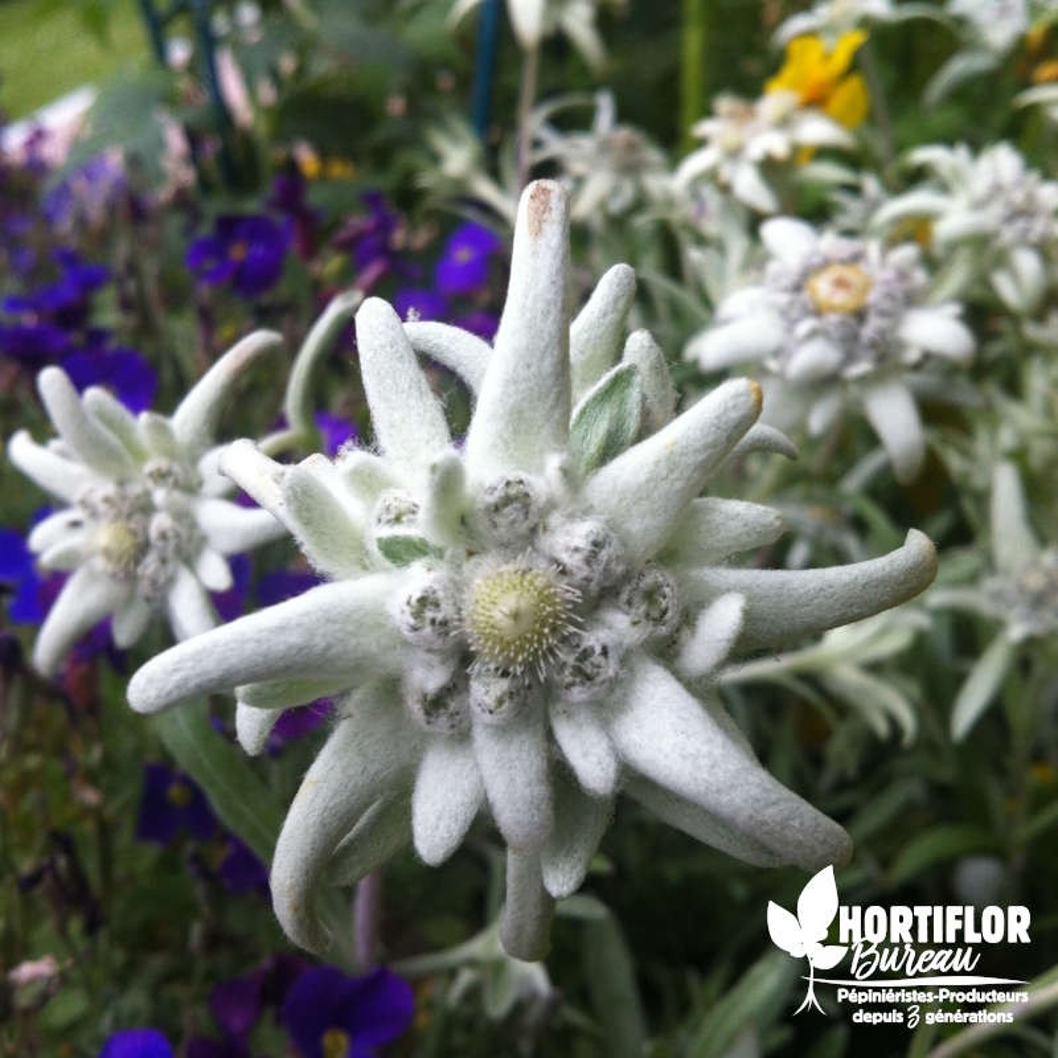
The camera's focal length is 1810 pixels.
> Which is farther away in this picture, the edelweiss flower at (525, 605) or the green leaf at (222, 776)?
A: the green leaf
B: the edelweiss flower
A
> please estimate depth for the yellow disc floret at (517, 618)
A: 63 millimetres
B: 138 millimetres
B
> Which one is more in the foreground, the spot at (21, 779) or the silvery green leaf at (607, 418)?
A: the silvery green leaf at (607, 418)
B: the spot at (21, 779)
A
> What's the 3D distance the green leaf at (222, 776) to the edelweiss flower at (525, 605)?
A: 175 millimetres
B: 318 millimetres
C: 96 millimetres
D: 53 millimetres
D
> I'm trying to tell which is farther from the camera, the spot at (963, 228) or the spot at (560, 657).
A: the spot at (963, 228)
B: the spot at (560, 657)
A
